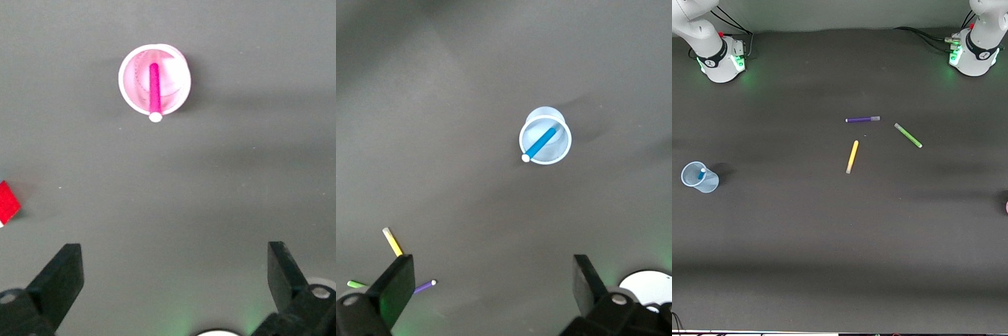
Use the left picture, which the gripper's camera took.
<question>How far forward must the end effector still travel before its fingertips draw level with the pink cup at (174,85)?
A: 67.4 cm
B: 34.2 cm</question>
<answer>B</answer>
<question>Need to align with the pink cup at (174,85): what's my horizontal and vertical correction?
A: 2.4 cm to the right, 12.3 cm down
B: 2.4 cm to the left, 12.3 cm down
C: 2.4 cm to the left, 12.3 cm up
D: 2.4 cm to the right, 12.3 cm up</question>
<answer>C</answer>
